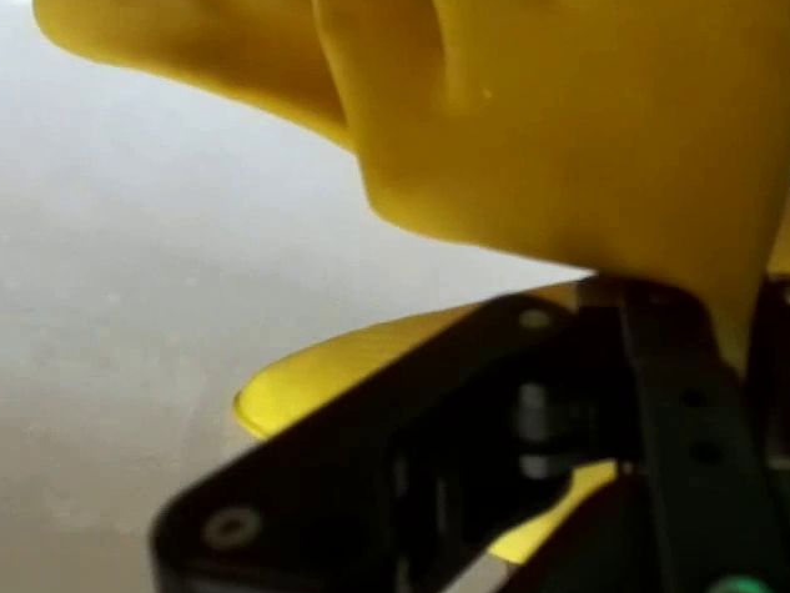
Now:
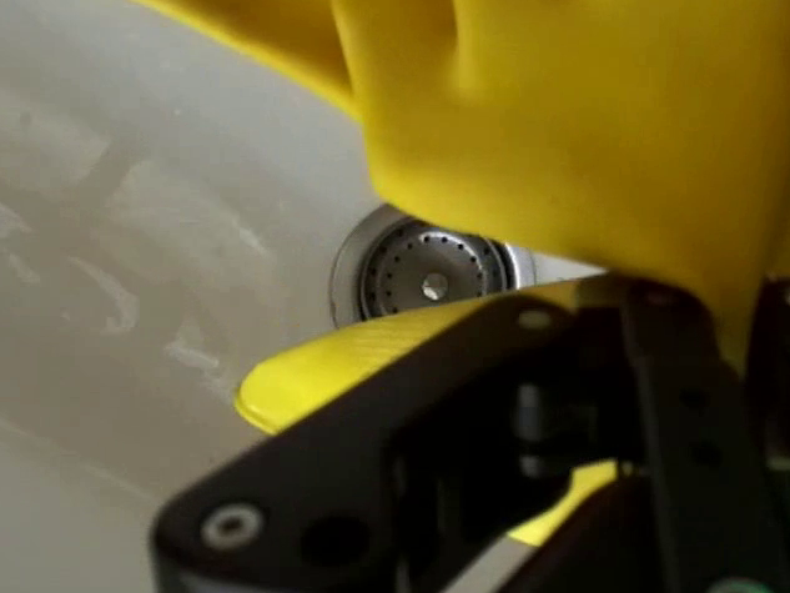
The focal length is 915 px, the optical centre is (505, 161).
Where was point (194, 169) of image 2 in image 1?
hidden
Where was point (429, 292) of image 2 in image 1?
hidden
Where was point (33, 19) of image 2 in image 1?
[156, 413]
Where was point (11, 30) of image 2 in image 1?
[138, 431]
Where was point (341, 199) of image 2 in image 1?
hidden
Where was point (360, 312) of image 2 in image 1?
hidden
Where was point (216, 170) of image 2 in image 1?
hidden
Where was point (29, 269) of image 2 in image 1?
out of view
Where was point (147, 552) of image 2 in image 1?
on the gripper
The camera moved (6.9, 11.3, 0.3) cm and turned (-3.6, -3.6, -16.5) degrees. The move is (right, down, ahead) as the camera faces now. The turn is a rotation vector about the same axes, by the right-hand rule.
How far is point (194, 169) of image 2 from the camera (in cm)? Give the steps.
Same point in image 1: hidden, so can't triangulate
Estimated depth ~ 46.9 cm
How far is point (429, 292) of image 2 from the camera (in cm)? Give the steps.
Same point in image 1: hidden, so can't triangulate
Estimated depth ~ 50.6 cm
